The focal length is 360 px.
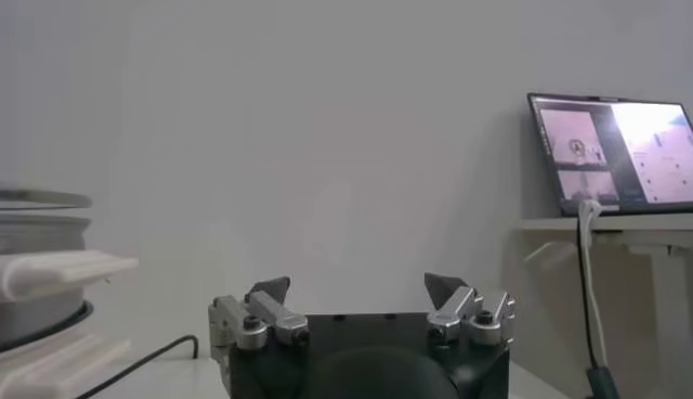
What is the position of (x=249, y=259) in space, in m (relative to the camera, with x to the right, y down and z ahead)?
(-0.170, 0.092, 0.609)

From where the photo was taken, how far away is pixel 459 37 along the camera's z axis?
69.4 cm

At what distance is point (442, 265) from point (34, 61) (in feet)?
2.53

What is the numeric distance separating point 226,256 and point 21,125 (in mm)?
387

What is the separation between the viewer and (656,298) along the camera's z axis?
522mm

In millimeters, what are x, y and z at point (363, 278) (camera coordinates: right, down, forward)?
(26, 128, 637)

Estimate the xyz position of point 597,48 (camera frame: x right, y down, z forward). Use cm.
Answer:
(52.5, -33.2, 74.5)

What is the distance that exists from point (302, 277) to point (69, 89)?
49.4 cm

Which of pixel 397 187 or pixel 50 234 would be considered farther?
pixel 397 187

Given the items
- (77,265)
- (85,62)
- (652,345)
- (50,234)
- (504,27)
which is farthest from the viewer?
(504,27)

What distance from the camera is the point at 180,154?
603 mm

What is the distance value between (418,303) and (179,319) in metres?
0.41

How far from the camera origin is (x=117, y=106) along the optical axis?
1.939ft

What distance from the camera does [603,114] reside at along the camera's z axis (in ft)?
2.33

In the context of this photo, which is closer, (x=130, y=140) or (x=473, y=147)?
(x=130, y=140)

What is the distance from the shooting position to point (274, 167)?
624 mm

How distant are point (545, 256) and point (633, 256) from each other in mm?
125

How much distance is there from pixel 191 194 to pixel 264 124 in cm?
17.4

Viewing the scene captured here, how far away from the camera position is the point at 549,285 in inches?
25.70

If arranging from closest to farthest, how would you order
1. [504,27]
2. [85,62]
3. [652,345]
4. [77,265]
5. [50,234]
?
[77,265] → [50,234] → [652,345] → [85,62] → [504,27]

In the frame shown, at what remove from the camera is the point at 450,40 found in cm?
69.1

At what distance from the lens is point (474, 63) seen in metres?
0.70

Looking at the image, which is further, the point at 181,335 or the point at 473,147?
the point at 473,147
